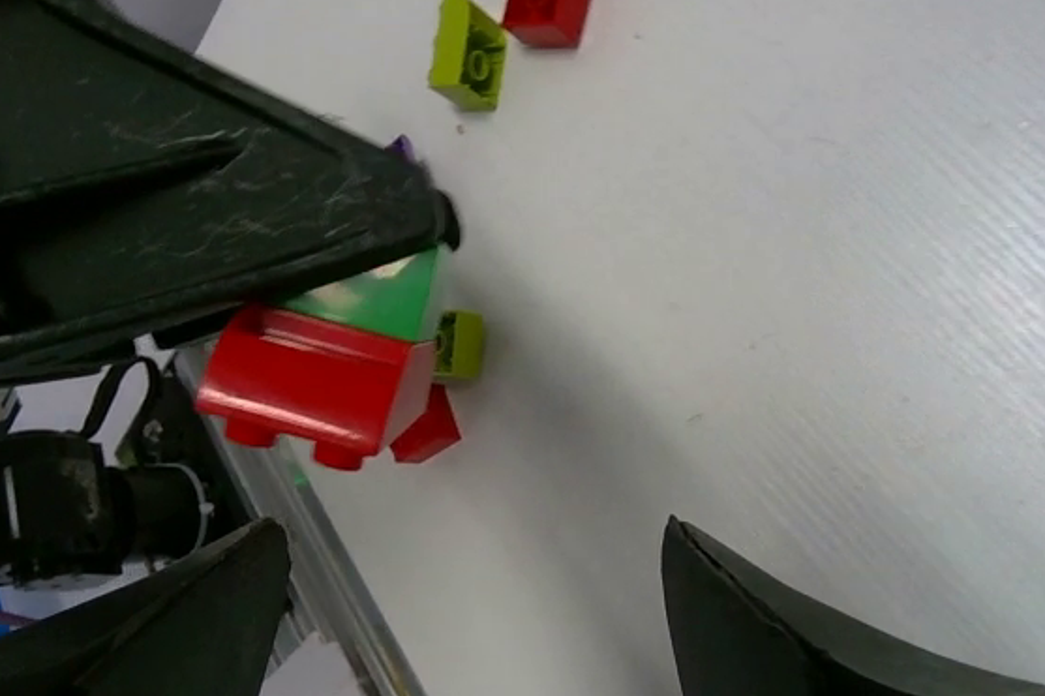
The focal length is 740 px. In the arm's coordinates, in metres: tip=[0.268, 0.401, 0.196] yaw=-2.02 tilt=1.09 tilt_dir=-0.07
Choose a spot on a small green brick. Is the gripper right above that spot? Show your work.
Small green brick: at (469, 45)
Where the gripper would land: (743, 527)
Offset right in the image ~ -0.121 m
Offset up in the image ~ 0.232 m
Image right, in the arm's axes = (cos(yaw), sin(yaw)) = (cos(-2.02), sin(-2.02)) = (-0.434, -0.901)
Image up, in the arm's axes = (-sin(yaw), cos(yaw)) = (0.901, -0.434)
Move = offset right * image right + offset up * image up = -0.121 * (-0.434, -0.901) + 0.232 * (0.901, -0.434) = (0.262, 0.008) m
Target = tip + move = (0.268, 0.401) + (0.262, 0.008) = (0.530, 0.409) m
Distance to move = sqrt(0.262**2 + 0.008**2) = 0.262 m
Lined up (within 0.02 m)? 0.262 >= 0.02, so no
